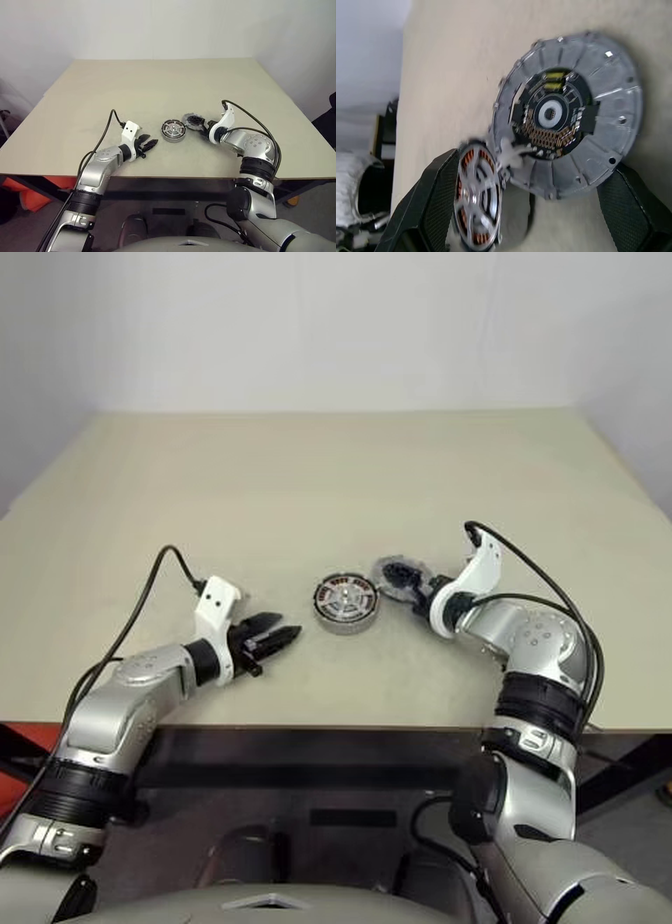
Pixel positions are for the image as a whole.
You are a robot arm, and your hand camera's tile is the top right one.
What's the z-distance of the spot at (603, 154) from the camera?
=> around 8.7 cm
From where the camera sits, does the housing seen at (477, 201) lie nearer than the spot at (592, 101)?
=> nope
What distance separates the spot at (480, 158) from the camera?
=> around 14.0 cm
